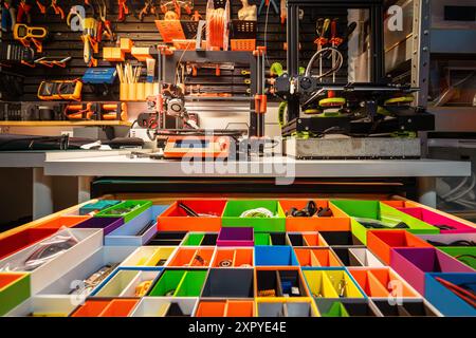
[request] How long is it, the orange compartment bin at 189,221? Round it.
[reply] Roughly 0.16 meters.
[request] How far away does the orange compartment bin at 189,221 sit from the point where this was shot? Round it.
[reply] Roughly 0.75 meters.
[request] How much length does the purple compartment bin at 423,264 have? Round it.
[reply] Roughly 0.15 meters.
[request] Which one is closer up, the blue compartment bin at 134,228 or the orange box at 382,283?
[reply] The orange box.
[request] Can you measure the purple compartment bin at 423,264 to the orange compartment bin at 189,221? Round it.
[reply] Roughly 0.49 meters.
